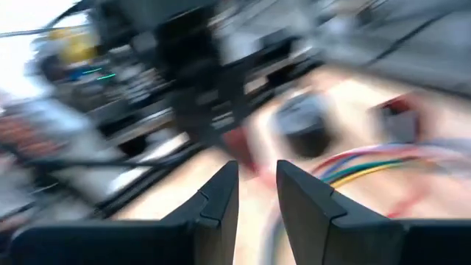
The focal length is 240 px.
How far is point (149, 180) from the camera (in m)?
0.658
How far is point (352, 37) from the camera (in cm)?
223.7
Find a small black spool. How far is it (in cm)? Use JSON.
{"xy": [299, 116], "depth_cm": 41.0}
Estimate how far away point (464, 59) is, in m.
1.390
